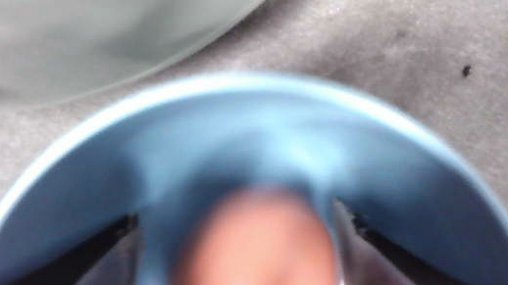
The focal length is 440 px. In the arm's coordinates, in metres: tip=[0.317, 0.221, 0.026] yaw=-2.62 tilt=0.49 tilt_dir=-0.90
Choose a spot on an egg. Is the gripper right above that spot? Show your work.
Egg: pixel (249, 282)
Spot straight below the gripper: (241, 225)
Error right in the image ≈ 0.003 m
Error up in the image ≈ -0.012 m
Image right, in the arm's axes = (cos(yaw), sin(yaw)) = (cos(-2.62), sin(-2.62)) = (-0.867, -0.498)
Image up, in the arm's axes = (-sin(yaw), cos(yaw)) = (0.498, -0.867)
Move = error right · image right + error up · image up = 0.003 · (-0.867, -0.498) + (-0.012) · (0.498, -0.867) = (-0.009, 0.009) m
Target = tip + move = (0.317, 0.221) + (-0.009, 0.009) = (0.308, 0.230) m
Length of the move = √((-0.009)² + 0.009²) = 0.013 m
Lined up (within 0.02 m)? 0.013 < 0.02, so yes
